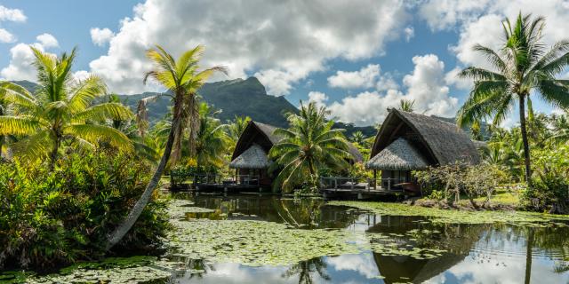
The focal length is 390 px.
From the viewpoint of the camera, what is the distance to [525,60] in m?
16.5

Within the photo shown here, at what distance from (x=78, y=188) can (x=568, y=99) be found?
697 inches

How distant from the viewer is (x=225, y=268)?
7516 millimetres

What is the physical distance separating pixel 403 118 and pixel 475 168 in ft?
16.0

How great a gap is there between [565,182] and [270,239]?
12088 mm

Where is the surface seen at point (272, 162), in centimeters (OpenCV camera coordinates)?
(-81, 142, 2648)

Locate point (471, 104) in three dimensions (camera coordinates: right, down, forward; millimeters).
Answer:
(8473, -1711, 17703)

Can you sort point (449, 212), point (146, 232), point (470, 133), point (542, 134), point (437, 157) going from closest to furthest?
point (146, 232) → point (449, 212) → point (437, 157) → point (542, 134) → point (470, 133)

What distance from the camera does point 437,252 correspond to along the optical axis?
8.72 meters

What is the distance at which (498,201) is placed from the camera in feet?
57.3

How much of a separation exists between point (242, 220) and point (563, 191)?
1219 centimetres

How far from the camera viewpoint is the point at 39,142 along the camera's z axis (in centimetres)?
1044

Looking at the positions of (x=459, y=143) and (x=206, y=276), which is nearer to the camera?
(x=206, y=276)

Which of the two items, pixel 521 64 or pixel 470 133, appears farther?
pixel 470 133

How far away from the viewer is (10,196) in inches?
272

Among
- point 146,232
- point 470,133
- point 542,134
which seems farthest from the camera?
point 470,133

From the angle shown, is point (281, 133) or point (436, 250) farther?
point (281, 133)

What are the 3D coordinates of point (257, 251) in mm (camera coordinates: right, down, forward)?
(-600, 2431, 8656)

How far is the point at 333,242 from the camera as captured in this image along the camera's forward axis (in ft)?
31.9

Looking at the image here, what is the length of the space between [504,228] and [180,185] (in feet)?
74.6

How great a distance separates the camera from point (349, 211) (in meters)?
16.3

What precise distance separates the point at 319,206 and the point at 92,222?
11.9 meters

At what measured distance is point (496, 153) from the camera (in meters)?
29.8
